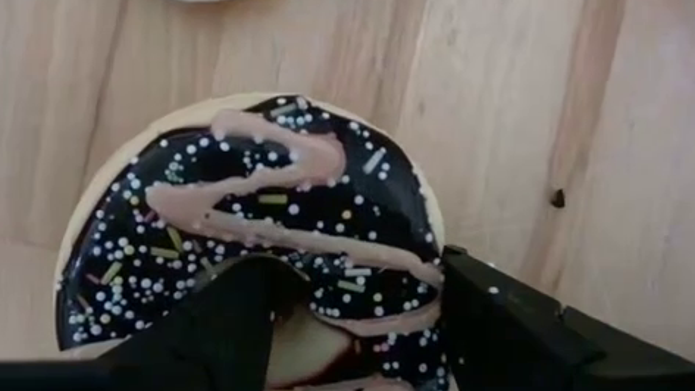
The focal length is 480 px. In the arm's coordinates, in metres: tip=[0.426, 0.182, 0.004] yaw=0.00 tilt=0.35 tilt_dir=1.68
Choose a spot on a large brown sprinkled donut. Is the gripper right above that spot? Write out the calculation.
Large brown sprinkled donut: at (262, 174)
Where the gripper would land: (354, 264)
Error right in the picture ≈ -0.018 m
Error up in the picture ≈ 0.020 m
Picture right, in the arm's axes = (cos(yaw), sin(yaw)) = (cos(0.00), sin(0.00)) = (1.000, 0.000)
Picture up, in the arm's axes = (-sin(yaw), cos(yaw)) = (0.000, 1.000)
Move = error right * picture right + error up * picture up = -0.018 * (1.000, 0.000) + 0.020 * (0.000, 1.000) = (-0.018, 0.020) m
Target = tip + move = (0.426, 0.182) + (-0.018, 0.020) = (0.408, 0.202) m
Distance to move = sqrt((-0.018)^2 + 0.020^2) = 0.027 m
Lined up (within 0.02 m)? 0.027 >= 0.02, so no
